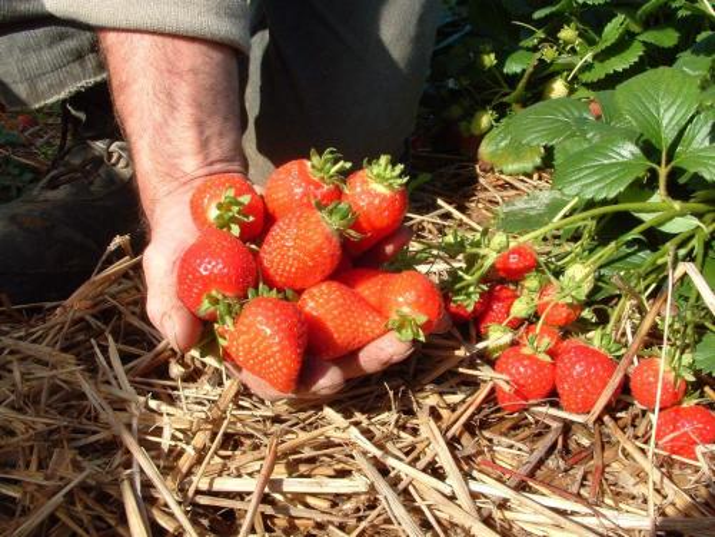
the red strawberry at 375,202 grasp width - 3.6 cm.
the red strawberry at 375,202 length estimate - 5.6 cm.
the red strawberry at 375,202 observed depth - 69.0 cm.
